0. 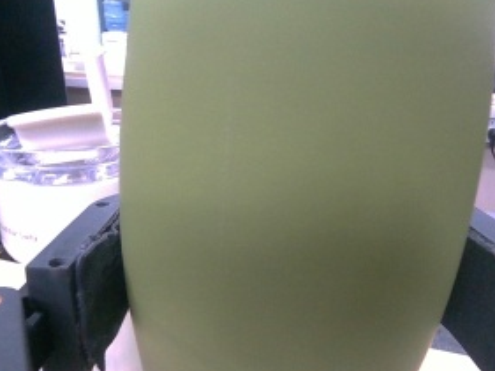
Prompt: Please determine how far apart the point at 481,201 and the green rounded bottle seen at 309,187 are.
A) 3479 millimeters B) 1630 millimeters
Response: B) 1630 millimeters

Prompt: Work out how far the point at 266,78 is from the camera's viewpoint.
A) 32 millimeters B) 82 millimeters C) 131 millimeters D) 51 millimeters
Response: D) 51 millimeters

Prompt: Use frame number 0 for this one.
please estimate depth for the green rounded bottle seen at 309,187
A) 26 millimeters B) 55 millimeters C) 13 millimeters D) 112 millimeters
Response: B) 55 millimeters

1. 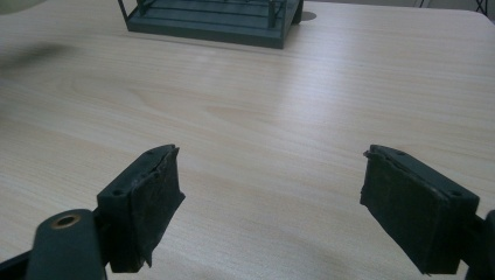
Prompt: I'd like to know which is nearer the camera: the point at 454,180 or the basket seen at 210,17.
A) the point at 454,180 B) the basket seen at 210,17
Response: A) the point at 454,180

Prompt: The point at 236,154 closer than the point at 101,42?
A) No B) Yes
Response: B) Yes

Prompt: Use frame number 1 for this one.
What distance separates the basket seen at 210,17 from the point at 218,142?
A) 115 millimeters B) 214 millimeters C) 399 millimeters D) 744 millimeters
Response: B) 214 millimeters

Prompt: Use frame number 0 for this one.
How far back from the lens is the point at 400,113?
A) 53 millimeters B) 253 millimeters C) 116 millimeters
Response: A) 53 millimeters

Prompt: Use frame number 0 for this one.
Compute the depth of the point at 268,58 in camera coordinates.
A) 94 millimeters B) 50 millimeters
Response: B) 50 millimeters

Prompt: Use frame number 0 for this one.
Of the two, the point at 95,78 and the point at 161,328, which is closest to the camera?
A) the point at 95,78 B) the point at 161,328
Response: B) the point at 161,328

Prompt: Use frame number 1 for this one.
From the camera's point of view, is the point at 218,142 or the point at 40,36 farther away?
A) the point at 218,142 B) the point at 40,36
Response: B) the point at 40,36

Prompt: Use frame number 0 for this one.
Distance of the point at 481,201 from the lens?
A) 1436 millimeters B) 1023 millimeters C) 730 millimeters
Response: A) 1436 millimeters

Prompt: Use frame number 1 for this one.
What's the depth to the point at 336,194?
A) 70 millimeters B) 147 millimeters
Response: B) 147 millimeters

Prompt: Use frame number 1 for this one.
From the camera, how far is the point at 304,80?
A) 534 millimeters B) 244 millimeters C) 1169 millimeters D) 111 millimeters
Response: B) 244 millimeters

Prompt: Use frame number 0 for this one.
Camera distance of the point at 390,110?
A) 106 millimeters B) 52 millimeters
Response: B) 52 millimeters

